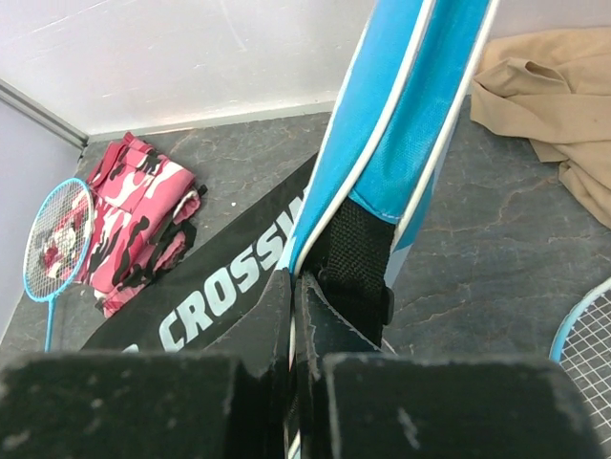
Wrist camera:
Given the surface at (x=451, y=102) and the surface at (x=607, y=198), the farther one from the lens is the surface at (x=607, y=198).
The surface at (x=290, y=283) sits 12.7 centimetres from the camera.
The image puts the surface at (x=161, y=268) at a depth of 61.1 centimetres.
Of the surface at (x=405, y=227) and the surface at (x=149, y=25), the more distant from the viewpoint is the surface at (x=149, y=25).
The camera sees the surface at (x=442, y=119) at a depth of 12.7 centimetres.
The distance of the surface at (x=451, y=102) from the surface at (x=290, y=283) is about 7.3 centimetres.
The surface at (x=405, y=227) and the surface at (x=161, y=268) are 54.1 centimetres apart.
